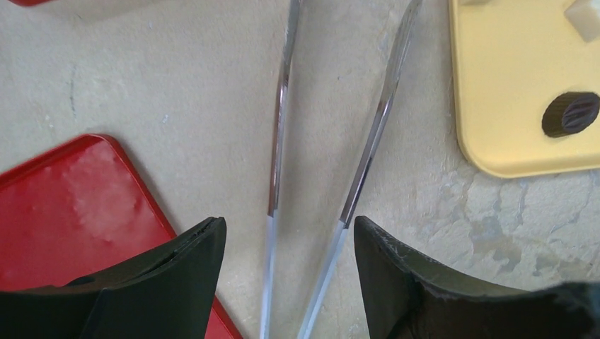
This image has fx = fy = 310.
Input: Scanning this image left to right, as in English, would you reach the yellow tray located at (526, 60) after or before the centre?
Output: after
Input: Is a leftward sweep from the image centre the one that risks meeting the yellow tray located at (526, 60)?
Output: no
